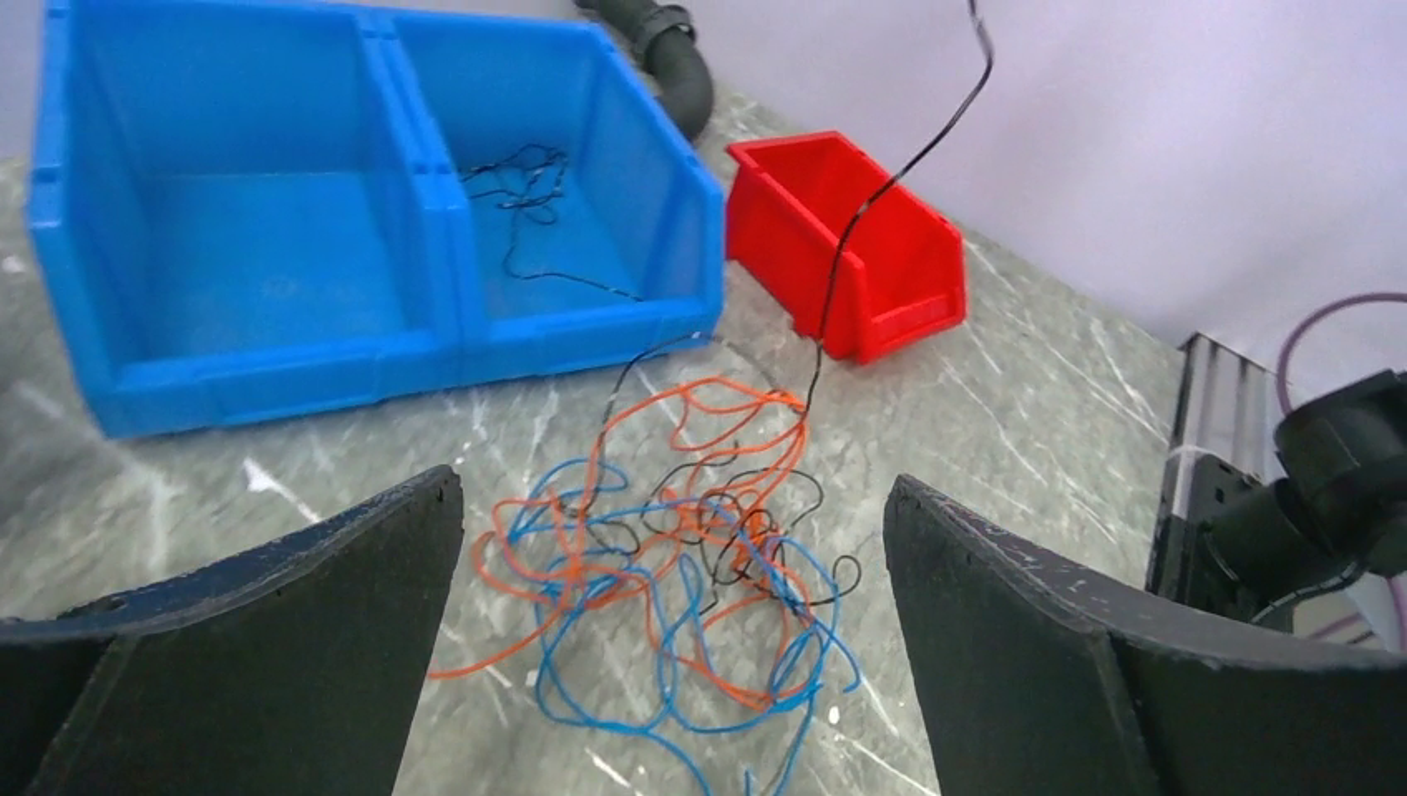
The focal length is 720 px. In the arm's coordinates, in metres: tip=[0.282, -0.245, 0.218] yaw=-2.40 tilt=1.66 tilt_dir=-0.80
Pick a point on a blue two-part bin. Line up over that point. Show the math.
Blue two-part bin: at (296, 269)
Where the gripper would land: (564, 784)
Gap right in the image ≈ -0.202 m
Gap up in the image ≈ 0.261 m
Image right, in the arm's axes = (cos(yaw), sin(yaw)) = (cos(-2.40), sin(-2.40)) = (-0.737, -0.675)
Image up, in the arm's axes = (-sin(yaw), cos(yaw)) = (0.675, -0.737)
Move = gap right · image right + gap up · image up = -0.202 · (-0.737, -0.675) + 0.261 · (0.675, -0.737) = (0.325, -0.056) m
New position = tip + move = (0.282, -0.245) + (0.325, -0.056) = (0.607, -0.301) m
Distance to move = √(0.325² + (-0.056)²) = 0.330 m
Lined up to begin with (within 0.02 m)? 0.330 ≥ 0.02, so no
